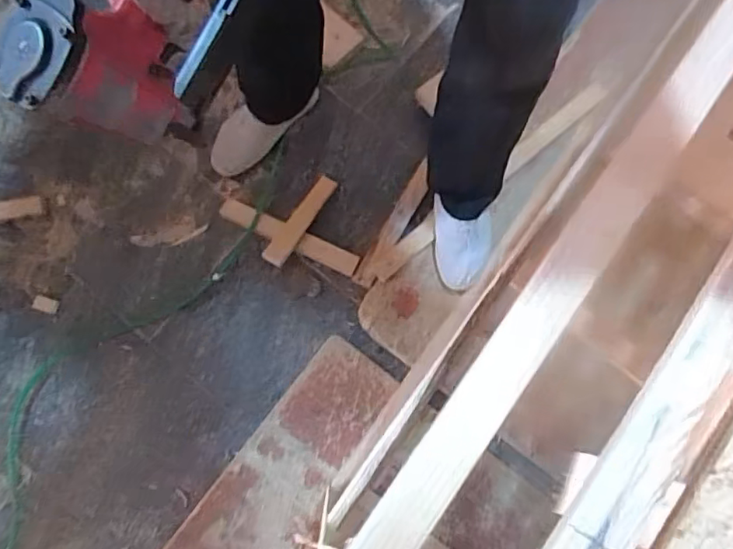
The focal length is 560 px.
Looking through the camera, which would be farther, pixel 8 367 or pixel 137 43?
pixel 8 367

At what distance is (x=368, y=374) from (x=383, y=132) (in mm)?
465

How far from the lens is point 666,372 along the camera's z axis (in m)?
0.402

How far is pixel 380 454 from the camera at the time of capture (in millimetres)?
610

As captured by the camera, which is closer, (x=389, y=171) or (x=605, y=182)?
(x=605, y=182)

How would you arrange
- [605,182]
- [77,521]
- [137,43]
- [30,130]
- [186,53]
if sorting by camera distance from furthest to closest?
[30,130] > [77,521] > [186,53] > [137,43] > [605,182]

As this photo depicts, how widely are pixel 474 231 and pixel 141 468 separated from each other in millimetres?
704

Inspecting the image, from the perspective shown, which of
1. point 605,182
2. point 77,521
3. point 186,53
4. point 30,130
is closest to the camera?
point 605,182

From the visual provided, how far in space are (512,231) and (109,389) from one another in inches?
30.28

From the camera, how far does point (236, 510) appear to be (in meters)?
0.903

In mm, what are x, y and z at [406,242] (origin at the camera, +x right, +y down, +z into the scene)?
(71, -57, 1035)

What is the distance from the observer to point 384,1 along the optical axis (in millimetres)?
1136

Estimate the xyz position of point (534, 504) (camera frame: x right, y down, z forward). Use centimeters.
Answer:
(28.2, 39.0, 94.1)

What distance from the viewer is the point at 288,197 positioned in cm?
103.9

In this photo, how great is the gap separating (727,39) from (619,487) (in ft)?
1.172

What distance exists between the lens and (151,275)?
0.983m

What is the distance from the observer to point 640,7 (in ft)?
4.729

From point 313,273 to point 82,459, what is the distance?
513mm

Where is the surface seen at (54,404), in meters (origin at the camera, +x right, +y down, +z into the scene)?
(-0.537, 0.224, 0.929)

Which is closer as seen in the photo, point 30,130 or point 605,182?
point 605,182

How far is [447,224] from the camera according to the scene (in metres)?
0.999

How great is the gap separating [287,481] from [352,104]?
0.707 meters

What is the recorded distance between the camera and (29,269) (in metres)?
0.966
